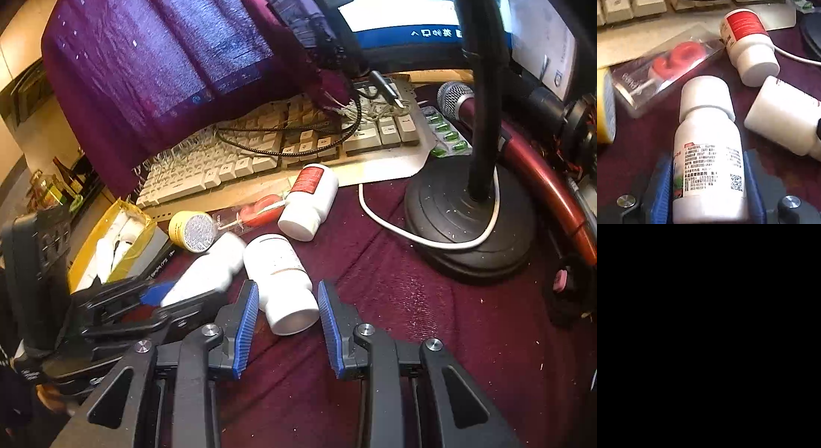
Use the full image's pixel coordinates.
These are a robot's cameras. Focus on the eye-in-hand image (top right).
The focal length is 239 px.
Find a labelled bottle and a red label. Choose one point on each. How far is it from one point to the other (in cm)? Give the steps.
Labelled bottle: at (709, 136), depth ≈ 10.4 cm
Red label: at (746, 24), depth ≈ 17.2 cm
Gap across the image ≈ 7.6 cm
Depth gap = 17.2 − 10.4 = 6.8 cm
Distance = √(gap across the image² + depth gap²) = √(7.6² + 6.8²) = 10.2 cm
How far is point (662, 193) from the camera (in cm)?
8.4
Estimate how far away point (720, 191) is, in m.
0.086
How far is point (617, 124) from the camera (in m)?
0.140
